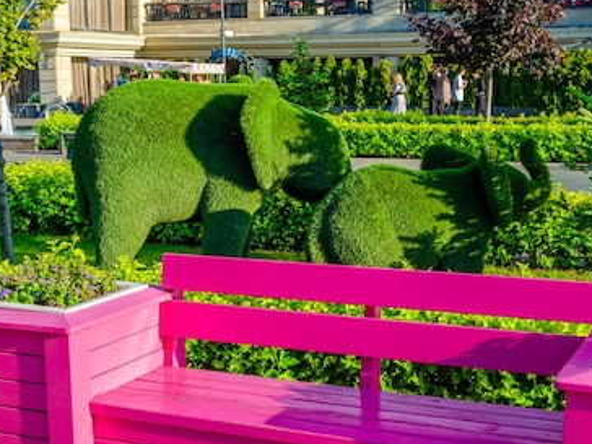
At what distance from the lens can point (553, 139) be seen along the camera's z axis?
65.7ft

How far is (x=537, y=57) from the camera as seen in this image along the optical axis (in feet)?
66.6

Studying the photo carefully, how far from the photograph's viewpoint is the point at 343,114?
86.7 ft

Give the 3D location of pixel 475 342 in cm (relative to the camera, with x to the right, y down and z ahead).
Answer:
(77, 52, 428)

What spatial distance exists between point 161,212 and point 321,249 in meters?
1.47

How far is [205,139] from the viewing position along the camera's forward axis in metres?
7.93

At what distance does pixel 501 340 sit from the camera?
424 cm

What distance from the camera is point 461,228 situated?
7.11 meters

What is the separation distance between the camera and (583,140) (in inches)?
359

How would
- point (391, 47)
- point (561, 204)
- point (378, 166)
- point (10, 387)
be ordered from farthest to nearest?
point (391, 47), point (561, 204), point (378, 166), point (10, 387)

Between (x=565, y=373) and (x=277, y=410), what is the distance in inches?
52.1

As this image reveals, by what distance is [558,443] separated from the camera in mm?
3814

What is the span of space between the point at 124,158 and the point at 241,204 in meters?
0.97

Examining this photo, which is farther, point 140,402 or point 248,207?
point 248,207

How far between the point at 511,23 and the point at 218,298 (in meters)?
14.0

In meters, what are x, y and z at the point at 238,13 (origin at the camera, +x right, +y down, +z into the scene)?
(-2.45, -8.86, 43.30)

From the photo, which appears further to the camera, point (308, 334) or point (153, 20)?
point (153, 20)

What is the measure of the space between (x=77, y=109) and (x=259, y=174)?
34.2 metres

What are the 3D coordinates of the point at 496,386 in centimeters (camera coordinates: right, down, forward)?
(103, 84, 510)

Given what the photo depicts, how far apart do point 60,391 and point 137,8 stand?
4227 cm

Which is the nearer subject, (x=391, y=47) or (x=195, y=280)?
(x=195, y=280)

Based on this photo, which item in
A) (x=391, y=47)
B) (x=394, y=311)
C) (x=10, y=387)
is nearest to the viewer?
(x=10, y=387)

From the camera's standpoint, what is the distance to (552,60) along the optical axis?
2019cm
